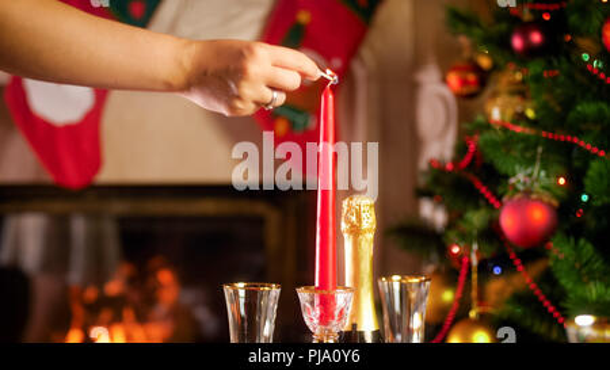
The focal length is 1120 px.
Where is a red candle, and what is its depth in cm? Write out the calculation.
Position in the image: (327, 198)
Edges: (324, 288), (330, 84)
Size in pixels = sqrt((330 - 324)^2 + (288 - 84)^2) = 204 px
Real size: about 20.2 cm
Depth = focal length * real size / size in pixels = 1120 * 20.2 / 204 = 110.9 cm
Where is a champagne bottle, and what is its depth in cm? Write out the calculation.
Position in the image: (359, 269)
Edges: (357, 195), (362, 342)
Size in pixels = sqrt((362 - 357)^2 + (342 - 195)^2) = 147 px
Real size: about 15.4 cm
Depth = focal length * real size / size in pixels = 1120 * 15.4 / 147 = 117.3 cm
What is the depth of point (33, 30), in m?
1.20
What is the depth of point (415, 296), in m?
1.20
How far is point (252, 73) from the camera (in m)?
1.20
